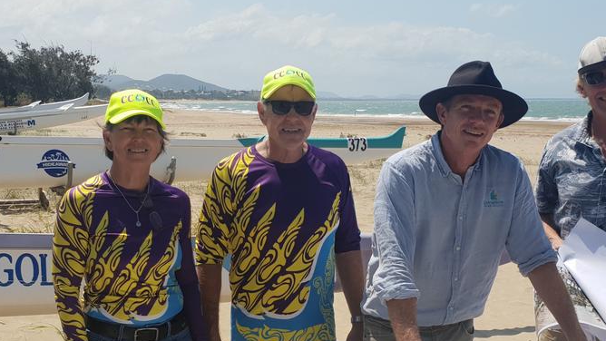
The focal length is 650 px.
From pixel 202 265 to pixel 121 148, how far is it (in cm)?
51

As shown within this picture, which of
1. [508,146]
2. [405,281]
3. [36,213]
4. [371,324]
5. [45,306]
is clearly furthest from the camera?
[508,146]

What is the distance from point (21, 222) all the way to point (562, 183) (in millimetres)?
7536

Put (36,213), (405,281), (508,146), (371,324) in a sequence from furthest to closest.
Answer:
(508,146), (36,213), (371,324), (405,281)

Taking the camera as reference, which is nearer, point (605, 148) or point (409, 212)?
point (409, 212)

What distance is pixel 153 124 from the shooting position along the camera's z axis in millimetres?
2298

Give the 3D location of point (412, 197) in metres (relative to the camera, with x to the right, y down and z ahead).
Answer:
(0.37, 0.09, 2.18)

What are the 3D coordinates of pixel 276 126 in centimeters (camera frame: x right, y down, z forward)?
(-9, -16, 234)

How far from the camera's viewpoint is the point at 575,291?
2.51 metres

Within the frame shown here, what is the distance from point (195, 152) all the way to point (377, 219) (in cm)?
790

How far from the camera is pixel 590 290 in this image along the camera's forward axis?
7.98 feet

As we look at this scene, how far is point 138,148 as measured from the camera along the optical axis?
2.26m

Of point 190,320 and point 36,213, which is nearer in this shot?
point 190,320

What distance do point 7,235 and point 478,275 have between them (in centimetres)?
317

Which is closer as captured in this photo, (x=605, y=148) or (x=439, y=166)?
(x=439, y=166)

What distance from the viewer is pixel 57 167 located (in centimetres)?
857

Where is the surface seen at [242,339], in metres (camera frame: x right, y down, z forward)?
(-0.22, 0.61, 2.37)

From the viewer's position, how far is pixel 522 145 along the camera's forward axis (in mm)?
23142

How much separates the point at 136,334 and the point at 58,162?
691cm

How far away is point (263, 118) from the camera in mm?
2445

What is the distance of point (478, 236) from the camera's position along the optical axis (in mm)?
2250

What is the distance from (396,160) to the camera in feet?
7.30

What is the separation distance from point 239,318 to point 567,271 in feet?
4.19
